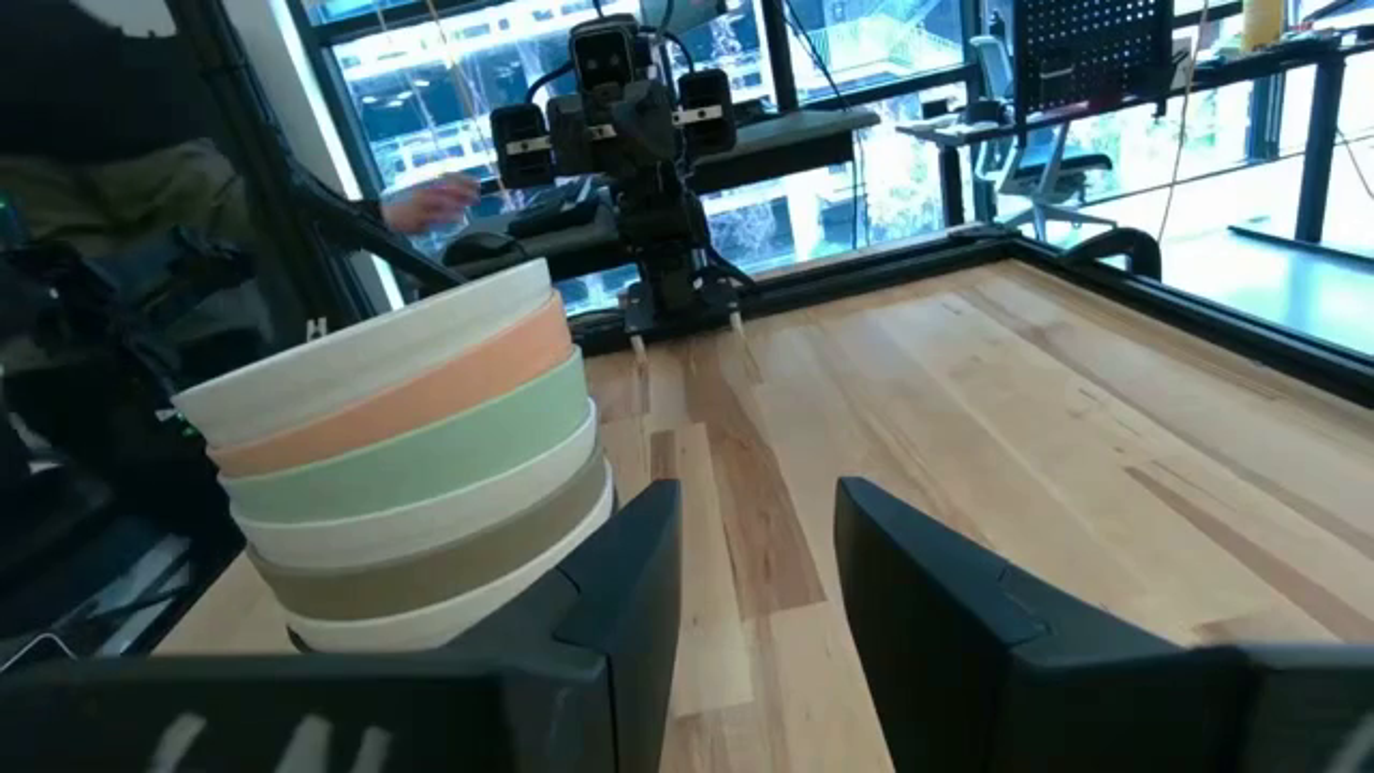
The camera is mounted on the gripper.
**Question:** For the white bowl at (316, 376) to reach the location of the peach-orange bowl at (522, 353), what distances along the camera's left/right, up/down and forward/back are needed?
A. left: 5.6 cm, up: 0.9 cm and forward: 3.7 cm
B. right: 5.6 cm, up: 0.9 cm and forward: 3.7 cm
**Answer:** B.

**Question:** Is the white bowl at (316, 376) thinner than 1 cm in width?
A. Yes
B. No
**Answer:** B.

